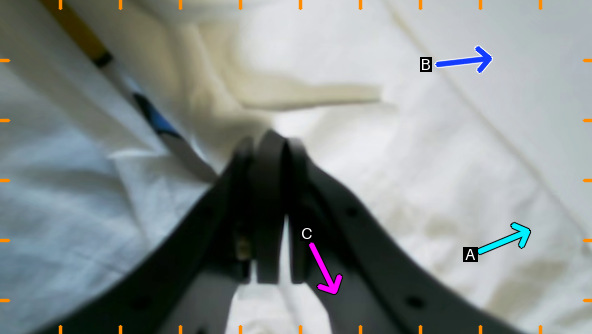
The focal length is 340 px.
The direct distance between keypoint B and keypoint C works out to 13 cm.
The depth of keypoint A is 19 cm.
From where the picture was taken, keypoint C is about 8 cm away.
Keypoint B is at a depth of 15 cm.
